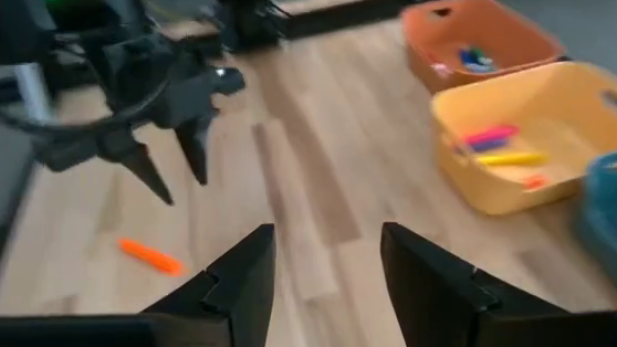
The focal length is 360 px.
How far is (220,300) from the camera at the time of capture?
62 millimetres

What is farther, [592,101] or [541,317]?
[592,101]

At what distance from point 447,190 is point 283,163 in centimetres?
20.3

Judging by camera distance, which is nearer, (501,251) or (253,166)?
(501,251)

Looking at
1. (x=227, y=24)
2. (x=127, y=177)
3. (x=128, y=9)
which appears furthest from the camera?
(x=227, y=24)

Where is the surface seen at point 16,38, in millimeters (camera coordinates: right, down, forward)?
(-162, -75, 191)

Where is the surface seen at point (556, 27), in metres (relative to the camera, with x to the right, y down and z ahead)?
(1.590, -0.940, 2.337)

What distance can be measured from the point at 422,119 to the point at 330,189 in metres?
0.178

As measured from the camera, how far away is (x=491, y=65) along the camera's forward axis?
0.561 meters

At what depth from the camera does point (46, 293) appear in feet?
1.214

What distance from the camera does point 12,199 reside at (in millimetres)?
467

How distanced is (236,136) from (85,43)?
0.888 feet

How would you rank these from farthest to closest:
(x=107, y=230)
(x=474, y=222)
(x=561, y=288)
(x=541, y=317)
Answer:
(x=107, y=230) → (x=474, y=222) → (x=561, y=288) → (x=541, y=317)

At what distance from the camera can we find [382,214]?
1.332ft

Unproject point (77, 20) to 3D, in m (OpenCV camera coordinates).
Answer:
(-0.151, -0.100, 0.228)

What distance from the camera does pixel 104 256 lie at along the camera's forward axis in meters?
0.395

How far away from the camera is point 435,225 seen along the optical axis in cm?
39.1

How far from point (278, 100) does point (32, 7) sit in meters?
0.394

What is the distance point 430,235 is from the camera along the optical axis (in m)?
0.383

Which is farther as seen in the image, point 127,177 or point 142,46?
point 127,177

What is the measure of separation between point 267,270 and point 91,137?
0.238 metres

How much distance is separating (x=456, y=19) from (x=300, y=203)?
1.367 feet

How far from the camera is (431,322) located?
75mm
